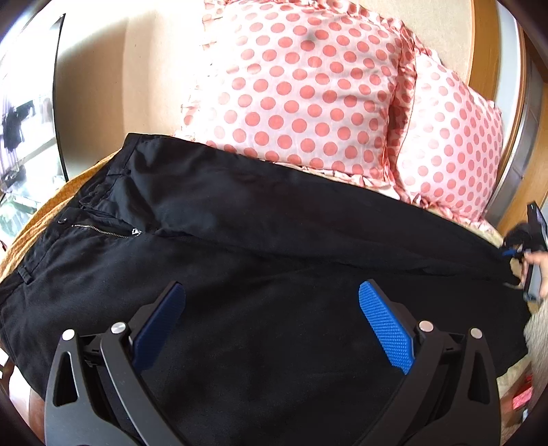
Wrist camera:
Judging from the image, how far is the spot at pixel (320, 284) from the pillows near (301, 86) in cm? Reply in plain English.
From the spot at pixel (320, 284) to the pillows near (301, 86) it is 35.4 cm.
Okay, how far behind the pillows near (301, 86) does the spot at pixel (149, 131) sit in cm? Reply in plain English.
The difference in camera distance, the spot at pixel (149, 131) minus the pillows near (301, 86), is 18.1 cm.
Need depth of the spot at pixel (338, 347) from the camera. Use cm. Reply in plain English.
Along the camera's viewing axis, the spot at pixel (338, 347) is 15.0 cm out.
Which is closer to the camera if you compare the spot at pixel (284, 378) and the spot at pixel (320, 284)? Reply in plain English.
In the comparison between the spot at pixel (284, 378) and the spot at pixel (320, 284), the closer to the camera is the spot at pixel (284, 378).
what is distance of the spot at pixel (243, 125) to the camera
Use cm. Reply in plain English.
The scene depth at the spot at pixel (243, 125) is 37.7 cm.
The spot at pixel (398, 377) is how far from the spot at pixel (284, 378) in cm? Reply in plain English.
The distance of the spot at pixel (284, 378) from the spot at pixel (398, 377) is about 10.5 cm.
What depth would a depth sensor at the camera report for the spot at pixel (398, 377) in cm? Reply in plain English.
Seen from the camera, the spot at pixel (398, 377) lies at a depth of 12.5 cm.
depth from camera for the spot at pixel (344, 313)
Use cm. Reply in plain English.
From the viewpoint of this photo, the spot at pixel (344, 313) is 17.7 cm away.
